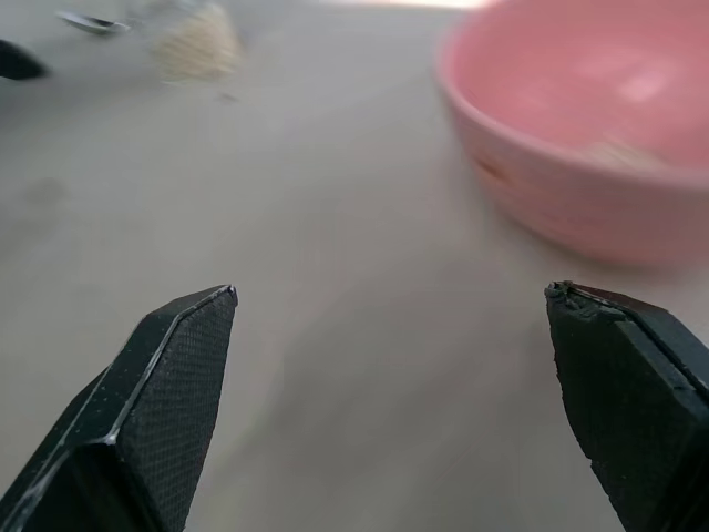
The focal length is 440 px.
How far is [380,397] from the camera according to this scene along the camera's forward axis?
0.11m

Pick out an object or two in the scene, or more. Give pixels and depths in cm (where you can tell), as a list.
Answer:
- mug (193,43): 29.0 cm
- pink bowl (576,143)

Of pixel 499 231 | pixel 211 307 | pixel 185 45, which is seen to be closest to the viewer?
pixel 211 307

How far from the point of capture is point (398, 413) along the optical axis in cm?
10.2

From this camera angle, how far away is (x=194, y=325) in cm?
7.7

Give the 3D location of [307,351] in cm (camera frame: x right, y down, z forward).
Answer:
(-1.2, 2.4, 12.5)

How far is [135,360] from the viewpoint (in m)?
0.07

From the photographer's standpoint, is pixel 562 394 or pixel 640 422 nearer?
pixel 640 422

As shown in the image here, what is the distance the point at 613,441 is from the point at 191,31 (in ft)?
1.05

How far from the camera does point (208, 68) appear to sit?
307 mm

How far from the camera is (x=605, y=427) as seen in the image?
0.241 feet

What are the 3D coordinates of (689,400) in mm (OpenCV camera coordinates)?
(45, 18, 58)

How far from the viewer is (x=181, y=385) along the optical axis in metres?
0.07

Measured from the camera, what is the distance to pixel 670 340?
6.5cm

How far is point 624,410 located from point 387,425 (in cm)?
4.9

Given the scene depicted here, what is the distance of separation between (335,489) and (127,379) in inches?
1.92

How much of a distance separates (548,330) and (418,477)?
0.05 meters
